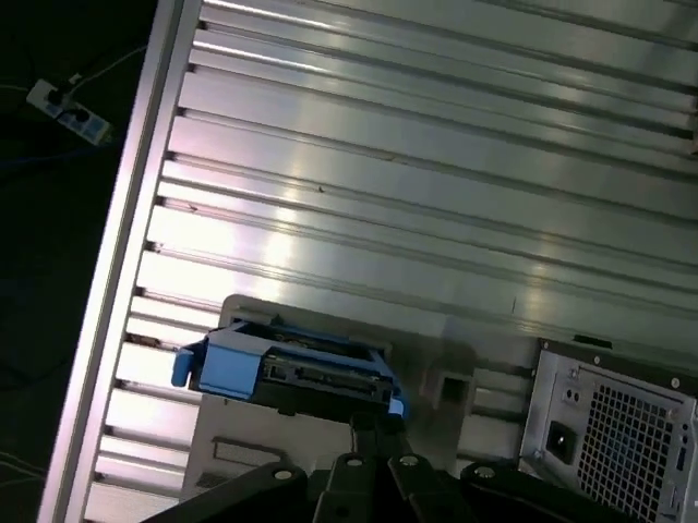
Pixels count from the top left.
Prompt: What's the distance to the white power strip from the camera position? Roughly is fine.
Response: 117 cm

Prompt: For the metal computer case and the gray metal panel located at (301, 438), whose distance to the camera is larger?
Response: The gray metal panel

